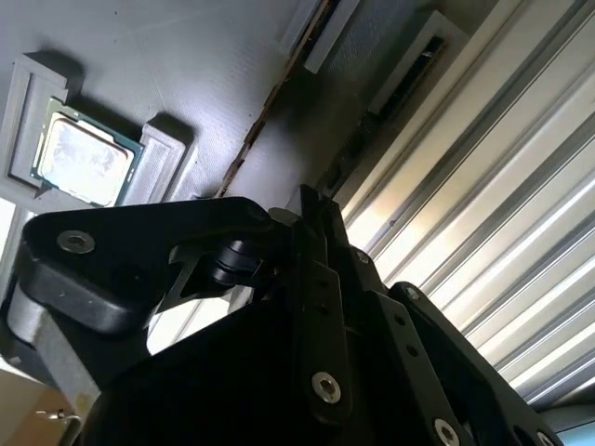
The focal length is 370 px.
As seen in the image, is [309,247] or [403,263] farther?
[403,263]

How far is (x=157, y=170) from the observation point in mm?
151

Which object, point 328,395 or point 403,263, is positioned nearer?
point 328,395

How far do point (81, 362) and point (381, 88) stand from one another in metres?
0.120

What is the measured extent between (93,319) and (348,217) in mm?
130

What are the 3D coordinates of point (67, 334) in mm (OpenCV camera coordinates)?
(-41, 20, 65)

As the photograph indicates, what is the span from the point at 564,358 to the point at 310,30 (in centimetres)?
24.1

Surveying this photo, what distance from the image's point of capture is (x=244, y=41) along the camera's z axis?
5.32 inches

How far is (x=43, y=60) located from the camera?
5.25 inches

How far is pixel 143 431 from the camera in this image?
2.09 inches

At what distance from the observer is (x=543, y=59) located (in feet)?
0.474

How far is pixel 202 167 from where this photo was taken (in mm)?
158

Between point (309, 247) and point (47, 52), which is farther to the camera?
point (47, 52)

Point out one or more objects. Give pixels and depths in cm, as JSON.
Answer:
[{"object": "processor chip", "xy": [79, 163], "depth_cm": 14.6}]

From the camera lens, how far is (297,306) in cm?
7.9

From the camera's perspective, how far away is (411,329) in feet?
0.288

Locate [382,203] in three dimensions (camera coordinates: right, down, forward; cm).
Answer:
(4.1, -0.9, 17.5)

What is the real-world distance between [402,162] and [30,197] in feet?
0.543
